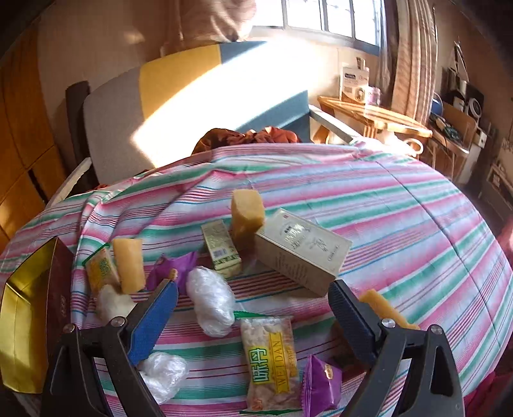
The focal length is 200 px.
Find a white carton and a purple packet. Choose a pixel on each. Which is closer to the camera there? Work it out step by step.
White carton: at (303, 251), depth ≈ 19.1 cm
Purple packet: at (321, 378), depth ≈ 10.8 cm
Comparison: 10.8 < 19.1
Answer: purple packet
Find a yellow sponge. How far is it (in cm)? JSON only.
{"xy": [248, 212], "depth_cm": 22.7}
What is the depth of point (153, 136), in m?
0.757
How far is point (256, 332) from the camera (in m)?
0.162
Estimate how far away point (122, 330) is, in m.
0.060
